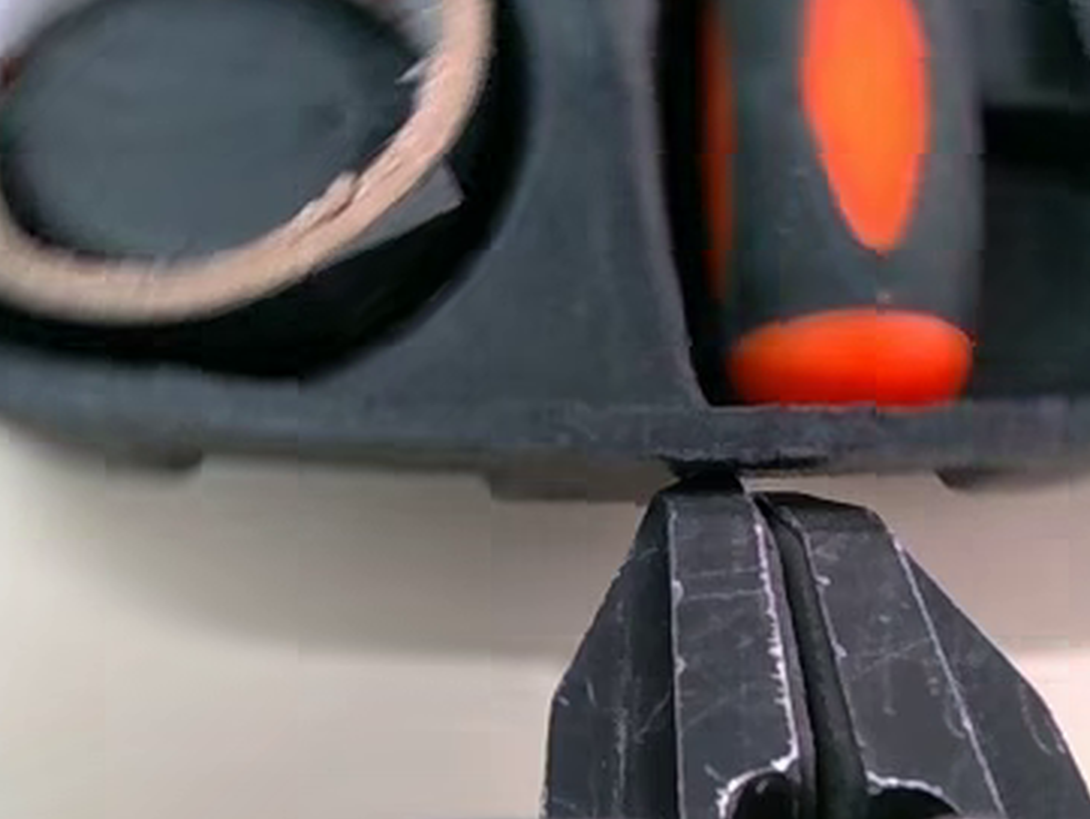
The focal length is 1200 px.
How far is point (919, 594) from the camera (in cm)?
8.0
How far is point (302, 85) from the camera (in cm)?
11.5
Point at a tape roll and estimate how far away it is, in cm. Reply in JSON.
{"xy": [170, 52], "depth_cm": 11.5}
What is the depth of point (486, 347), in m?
0.104
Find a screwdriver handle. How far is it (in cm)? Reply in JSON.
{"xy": [817, 130], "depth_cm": 10.7}
